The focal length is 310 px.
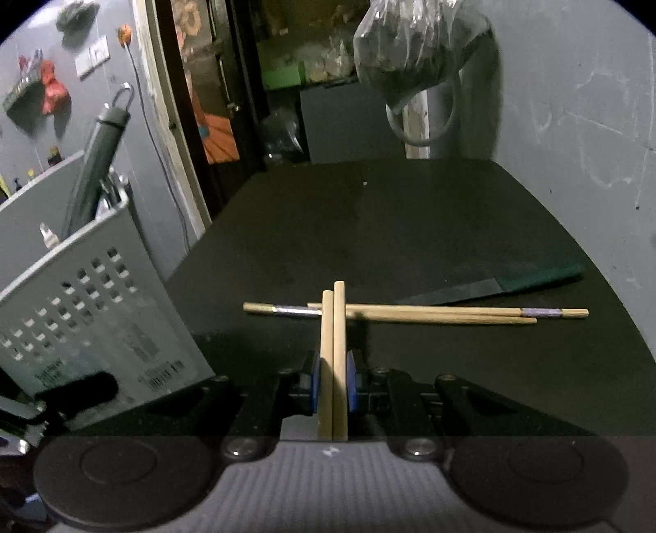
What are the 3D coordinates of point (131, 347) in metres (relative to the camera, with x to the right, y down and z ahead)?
(-0.104, 0.032, 0.132)

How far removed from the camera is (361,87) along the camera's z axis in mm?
939

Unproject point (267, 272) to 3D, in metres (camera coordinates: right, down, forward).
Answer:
(-0.065, -0.013, 0.302)

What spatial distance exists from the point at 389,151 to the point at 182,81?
80.5 cm

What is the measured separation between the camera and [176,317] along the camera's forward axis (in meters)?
0.153

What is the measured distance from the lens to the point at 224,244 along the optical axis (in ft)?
1.193

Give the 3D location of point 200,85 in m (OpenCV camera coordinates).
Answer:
(-0.722, -1.102, 1.290)

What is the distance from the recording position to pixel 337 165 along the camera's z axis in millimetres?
540

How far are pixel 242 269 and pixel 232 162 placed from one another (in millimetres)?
1513

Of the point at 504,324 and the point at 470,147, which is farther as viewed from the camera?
the point at 470,147

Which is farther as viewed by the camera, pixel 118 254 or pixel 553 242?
pixel 553 242

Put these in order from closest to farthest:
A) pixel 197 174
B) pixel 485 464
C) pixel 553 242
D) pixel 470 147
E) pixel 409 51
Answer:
pixel 485 464 → pixel 553 242 → pixel 409 51 → pixel 470 147 → pixel 197 174

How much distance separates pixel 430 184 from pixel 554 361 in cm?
32.3

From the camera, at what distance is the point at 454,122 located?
61.2 centimetres

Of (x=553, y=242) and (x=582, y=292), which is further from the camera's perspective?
(x=553, y=242)

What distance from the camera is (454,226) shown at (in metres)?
0.319

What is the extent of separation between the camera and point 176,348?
0.511 ft

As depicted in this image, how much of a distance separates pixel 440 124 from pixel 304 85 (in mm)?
1371

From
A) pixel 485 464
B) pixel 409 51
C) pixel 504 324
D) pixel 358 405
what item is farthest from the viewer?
pixel 409 51

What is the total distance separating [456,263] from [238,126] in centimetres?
155.6

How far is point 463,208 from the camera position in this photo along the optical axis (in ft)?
1.149

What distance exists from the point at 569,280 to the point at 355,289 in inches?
8.26

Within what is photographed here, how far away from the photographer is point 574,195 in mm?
263
